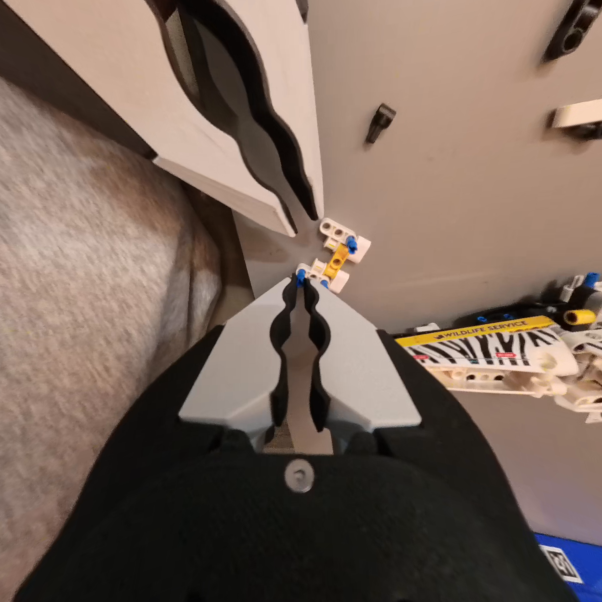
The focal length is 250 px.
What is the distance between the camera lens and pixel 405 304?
0.174 m

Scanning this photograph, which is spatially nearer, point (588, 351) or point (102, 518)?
point (102, 518)

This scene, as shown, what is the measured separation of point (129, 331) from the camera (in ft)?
0.422

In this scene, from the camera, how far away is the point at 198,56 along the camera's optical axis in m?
0.115

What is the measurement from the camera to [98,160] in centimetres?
12.5

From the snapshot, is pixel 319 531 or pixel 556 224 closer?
pixel 319 531

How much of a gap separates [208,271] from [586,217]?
8.99 inches

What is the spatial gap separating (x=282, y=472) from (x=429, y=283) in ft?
0.495

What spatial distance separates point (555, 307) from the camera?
148 millimetres

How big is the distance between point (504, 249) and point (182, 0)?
0.597ft

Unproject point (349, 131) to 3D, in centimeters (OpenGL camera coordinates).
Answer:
(2.4, 8.5, -12.6)

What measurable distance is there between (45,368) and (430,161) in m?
0.205

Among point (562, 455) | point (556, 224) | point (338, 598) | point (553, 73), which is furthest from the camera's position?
point (562, 455)

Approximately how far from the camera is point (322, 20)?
107 millimetres

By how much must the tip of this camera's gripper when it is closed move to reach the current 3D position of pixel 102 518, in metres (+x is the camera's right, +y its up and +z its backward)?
(-0.037, -0.055, 0.106)

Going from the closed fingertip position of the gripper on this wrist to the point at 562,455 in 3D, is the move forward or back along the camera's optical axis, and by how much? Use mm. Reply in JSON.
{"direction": "forward", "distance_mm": 91}

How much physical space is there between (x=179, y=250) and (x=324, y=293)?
9.7cm

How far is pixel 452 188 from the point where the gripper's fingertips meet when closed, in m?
0.095

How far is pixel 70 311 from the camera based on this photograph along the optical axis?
11.8cm

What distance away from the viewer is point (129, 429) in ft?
0.202

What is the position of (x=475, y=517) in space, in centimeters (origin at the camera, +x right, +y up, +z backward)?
(3.1, -3.8, -4.5)

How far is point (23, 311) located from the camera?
0.109m

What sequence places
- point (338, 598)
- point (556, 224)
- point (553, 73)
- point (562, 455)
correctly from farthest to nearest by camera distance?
point (562, 455), point (556, 224), point (553, 73), point (338, 598)

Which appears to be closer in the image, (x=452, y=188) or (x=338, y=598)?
(x=338, y=598)

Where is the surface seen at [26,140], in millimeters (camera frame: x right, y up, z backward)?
(-121, 71, -111)

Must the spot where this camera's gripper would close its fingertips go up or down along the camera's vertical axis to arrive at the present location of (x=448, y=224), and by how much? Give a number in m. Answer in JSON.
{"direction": "up", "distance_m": 0.029}

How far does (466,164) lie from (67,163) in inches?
7.69
